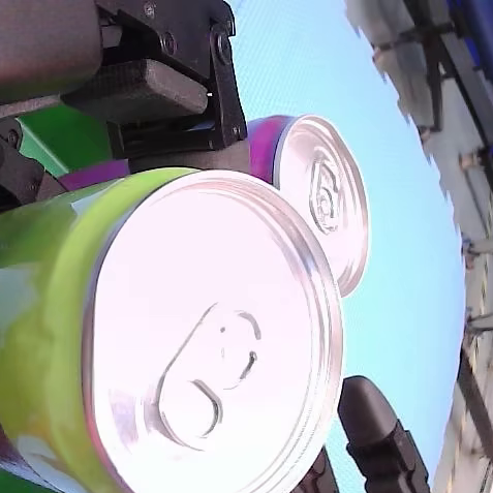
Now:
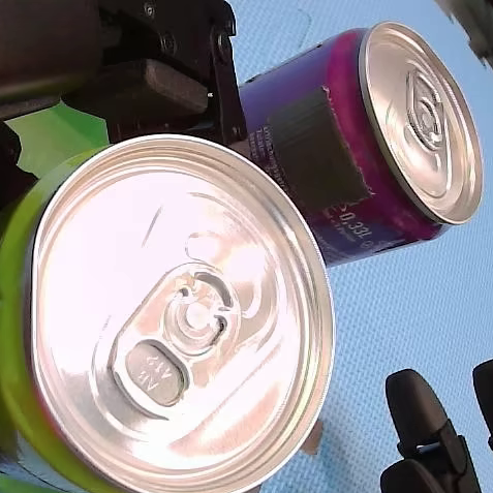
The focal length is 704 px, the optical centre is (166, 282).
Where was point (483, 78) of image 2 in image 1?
[381, 94]
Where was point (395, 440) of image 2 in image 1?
hidden
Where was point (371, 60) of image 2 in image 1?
[285, 155]
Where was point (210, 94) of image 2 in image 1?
moved
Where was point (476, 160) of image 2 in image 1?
[364, 236]
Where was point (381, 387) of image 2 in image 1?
hidden
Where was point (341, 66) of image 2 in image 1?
[257, 160]
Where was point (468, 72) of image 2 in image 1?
[367, 89]
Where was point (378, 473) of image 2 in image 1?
hidden
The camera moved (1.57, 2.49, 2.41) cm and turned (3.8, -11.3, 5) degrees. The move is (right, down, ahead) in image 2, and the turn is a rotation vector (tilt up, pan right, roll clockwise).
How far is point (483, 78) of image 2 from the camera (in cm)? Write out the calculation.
Same point in image 1: (381, 94)
Lens distortion: too large to triangulate
Estimated depth: about 51.4 cm
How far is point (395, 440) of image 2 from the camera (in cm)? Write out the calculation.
Same point in image 1: hidden, so can't triangulate
Estimated depth: about 34.9 cm
